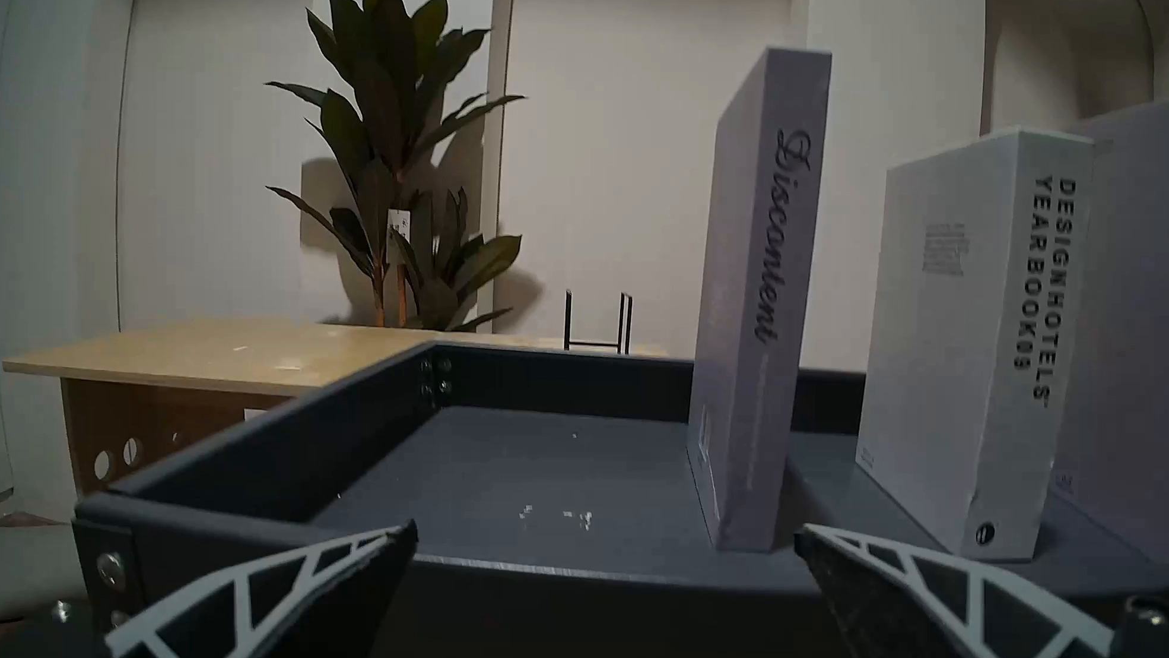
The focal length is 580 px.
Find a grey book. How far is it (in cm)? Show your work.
Pixel: (766, 173)
Edge pixels: (730, 549), (779, 48)
Span in the image = √((779 − 730)² + (549 − 48)²) = 503 px
Real span ≈ 23.7 cm
Distance = focal length × real span ÷ span in the image = 580 × 23.7 ÷ 503 = 27.3 cm
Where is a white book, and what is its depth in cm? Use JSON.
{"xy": [982, 243], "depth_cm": 27.9}
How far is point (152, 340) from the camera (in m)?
1.033
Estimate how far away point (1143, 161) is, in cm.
29.6
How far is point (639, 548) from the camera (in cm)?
28.3
